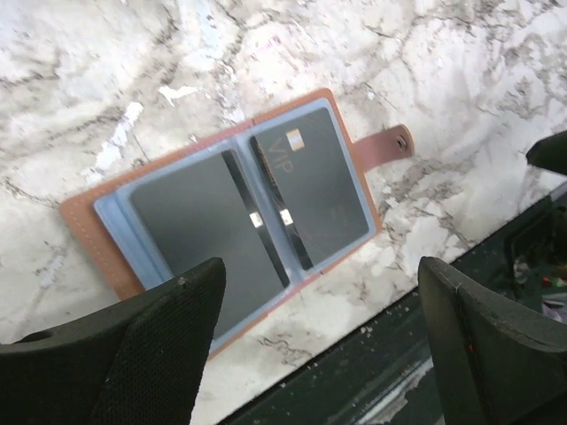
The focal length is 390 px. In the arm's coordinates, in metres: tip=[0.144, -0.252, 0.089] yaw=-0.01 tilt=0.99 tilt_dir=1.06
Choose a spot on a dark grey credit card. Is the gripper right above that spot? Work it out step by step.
Dark grey credit card: at (299, 150)
Where the gripper would land: (244, 246)
Error right in the image ≈ 0.032 m
Error up in the image ≈ 0.053 m
Image right, in the arm's axes = (cos(yaw), sin(yaw)) = (cos(-0.01), sin(-0.01)) = (1.000, -0.010)
Image up, in the arm's axes = (-sin(yaw), cos(yaw)) = (0.010, 1.000)
Move = error right * image right + error up * image up = 0.032 * (1.000, -0.010) + 0.053 * (0.010, 1.000) = (0.033, 0.053) m
New position = tip + move = (0.144, -0.252) + (0.033, 0.053) = (0.177, -0.199) m
Distance to move = sqrt(0.033^2 + 0.053^2) = 0.062 m
Lined up (within 0.02 m)? 0.062 >= 0.02, so no
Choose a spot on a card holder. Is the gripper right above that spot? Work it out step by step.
Card holder: at (254, 199)
Where the gripper would land: (244, 246)
Error right in the image ≈ 0.006 m
Error up in the image ≈ 0.025 m
Image right, in the arm's axes = (cos(yaw), sin(yaw)) = (cos(-0.01), sin(-0.01)) = (1.000, -0.010)
Image up, in the arm's axes = (-sin(yaw), cos(yaw)) = (0.010, 1.000)
Move = error right * image right + error up * image up = 0.006 * (1.000, -0.010) + 0.025 * (0.010, 1.000) = (0.006, 0.025) m
New position = tip + move = (0.144, -0.252) + (0.006, 0.025) = (0.150, -0.227) m
Distance to move = sqrt(0.006^2 + 0.025^2) = 0.026 m
Lined up (within 0.02 m)? 0.026 >= 0.02, so no
